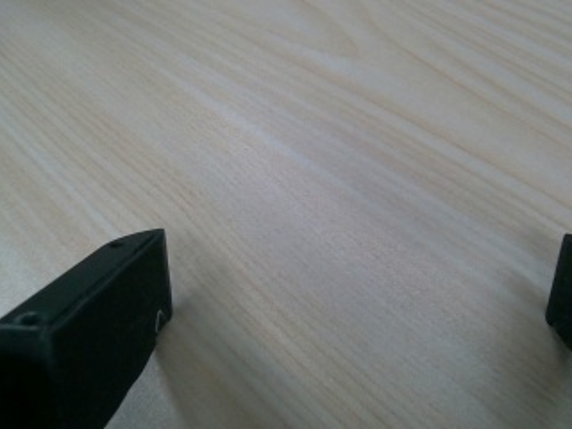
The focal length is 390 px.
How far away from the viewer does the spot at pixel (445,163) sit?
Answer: 11.4 centimetres
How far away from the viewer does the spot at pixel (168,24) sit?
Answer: 15.1 centimetres
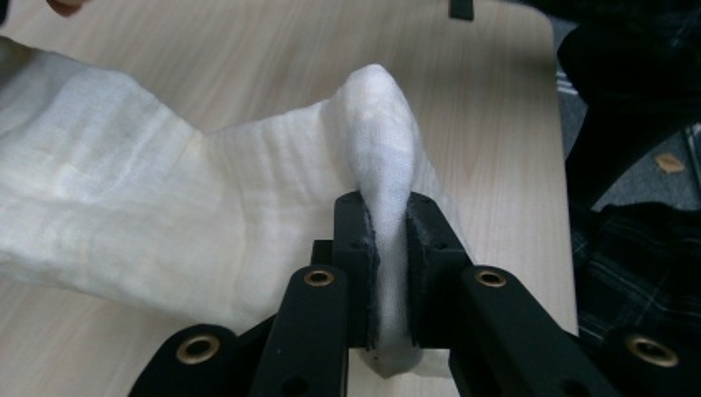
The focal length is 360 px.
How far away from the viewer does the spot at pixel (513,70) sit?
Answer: 29.3 centimetres
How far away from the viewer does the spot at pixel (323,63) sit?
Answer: 27.9 centimetres
